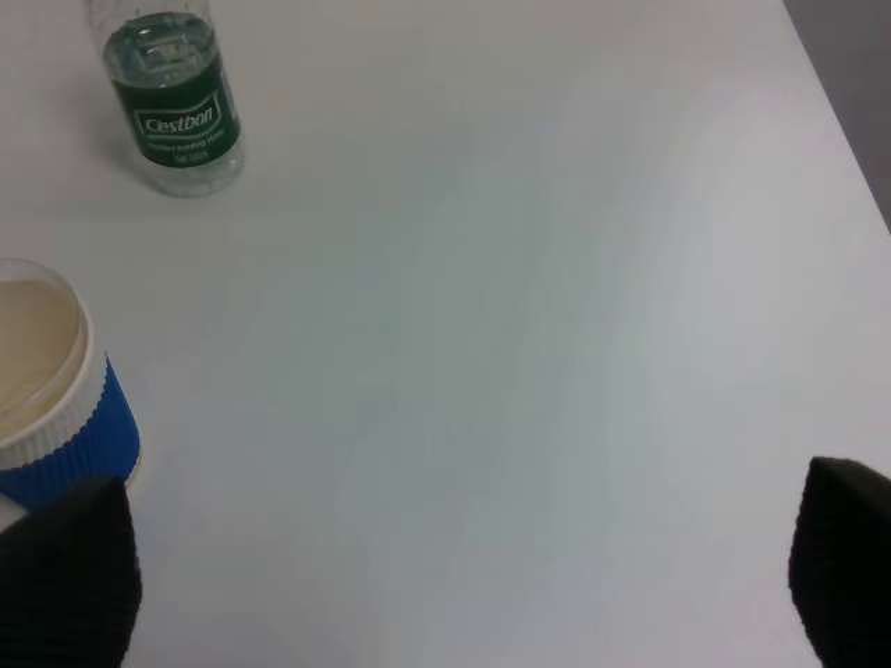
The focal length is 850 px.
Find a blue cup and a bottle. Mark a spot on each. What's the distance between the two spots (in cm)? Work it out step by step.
Blue cup: pixel (56, 404), depth ≈ 28.7 cm
Bottle: pixel (174, 102), depth ≈ 41.3 cm
Offset across the image ≈ 13.6 cm
Depth offset = 41.3 − 28.7 = 12.6 cm
Distance = √(offset across the image² + depth offset²) = √(13.6² + 12.6²) = 18.5 cm
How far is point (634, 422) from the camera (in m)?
0.38
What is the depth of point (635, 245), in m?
0.45
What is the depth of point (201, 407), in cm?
37.3
